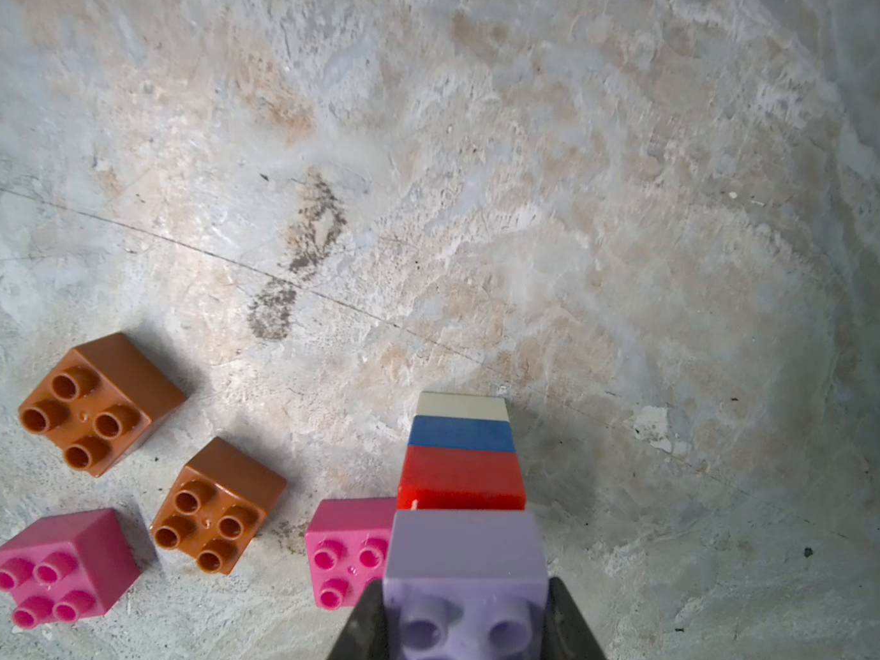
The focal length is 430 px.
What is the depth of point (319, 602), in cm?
15.9
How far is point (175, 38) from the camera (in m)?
0.13
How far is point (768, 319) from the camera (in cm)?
15.0
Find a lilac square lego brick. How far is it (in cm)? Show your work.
Position in the image: (464, 588)
Endpoints: (387, 611), (544, 611)
Apparent size = 544 - 387 = 157 px
Physical size: about 3.0 cm
Depth = focal length * physical size / apparent size = 430 * 3.0 / 157 = 8.2 cm
